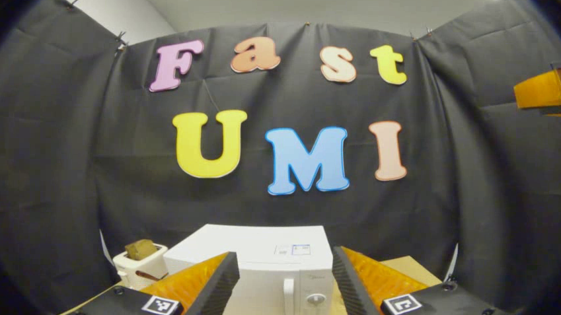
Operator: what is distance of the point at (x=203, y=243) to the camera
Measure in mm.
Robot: 579 mm.
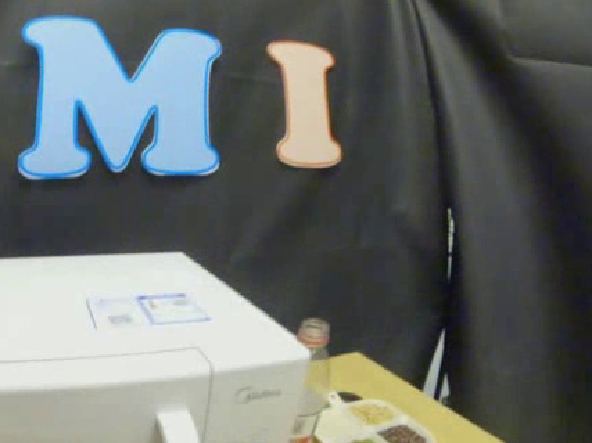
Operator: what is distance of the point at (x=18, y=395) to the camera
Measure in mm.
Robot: 209 mm.
